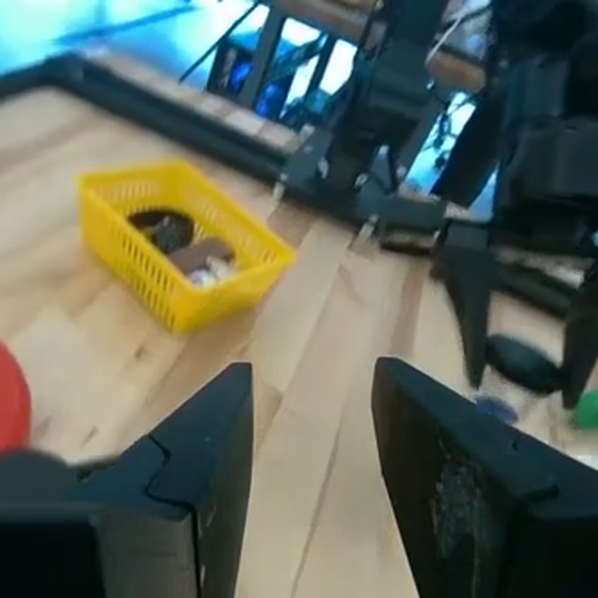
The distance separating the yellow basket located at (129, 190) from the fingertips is 41 cm.
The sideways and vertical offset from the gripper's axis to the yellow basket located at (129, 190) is 13 cm left and 4 cm down.
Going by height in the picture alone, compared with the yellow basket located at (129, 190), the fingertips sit lower.
